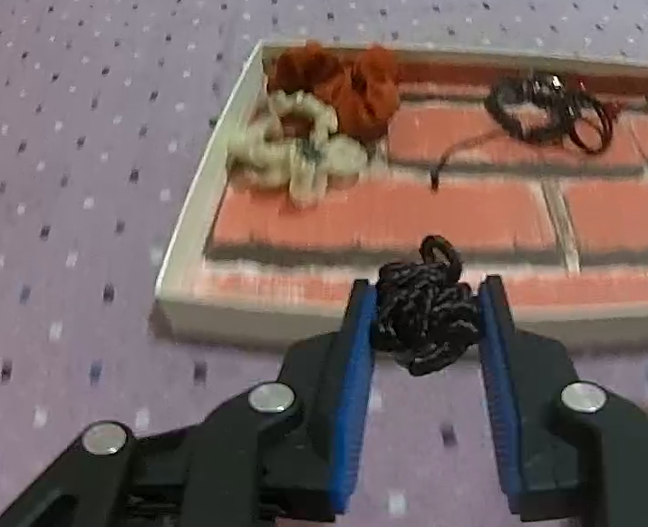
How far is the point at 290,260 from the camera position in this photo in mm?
306

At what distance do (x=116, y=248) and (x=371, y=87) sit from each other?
0.628 feet

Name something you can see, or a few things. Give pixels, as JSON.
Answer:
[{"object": "knotted dark cord", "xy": [428, 318]}]

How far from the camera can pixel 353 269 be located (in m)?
0.30

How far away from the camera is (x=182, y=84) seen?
435 millimetres

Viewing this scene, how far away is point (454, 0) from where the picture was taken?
1.685ft

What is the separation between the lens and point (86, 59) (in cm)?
48.0

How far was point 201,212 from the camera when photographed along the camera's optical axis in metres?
0.31

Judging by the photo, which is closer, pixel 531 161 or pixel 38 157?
pixel 531 161

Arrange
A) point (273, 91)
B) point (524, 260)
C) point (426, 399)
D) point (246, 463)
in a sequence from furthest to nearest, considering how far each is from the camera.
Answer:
point (273, 91) > point (524, 260) > point (426, 399) > point (246, 463)

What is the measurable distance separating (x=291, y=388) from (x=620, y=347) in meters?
0.23

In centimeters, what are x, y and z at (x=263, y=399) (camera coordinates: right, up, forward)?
(-0.9, -2.0, 8.2)

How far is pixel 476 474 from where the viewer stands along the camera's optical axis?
0.22 m

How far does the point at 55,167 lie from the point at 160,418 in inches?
8.68

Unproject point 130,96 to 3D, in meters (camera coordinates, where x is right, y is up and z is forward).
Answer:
(-0.164, 0.129, 0.428)

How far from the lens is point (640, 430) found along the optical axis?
64mm

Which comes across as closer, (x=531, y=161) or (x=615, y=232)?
(x=615, y=232)

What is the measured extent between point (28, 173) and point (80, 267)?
0.12 m
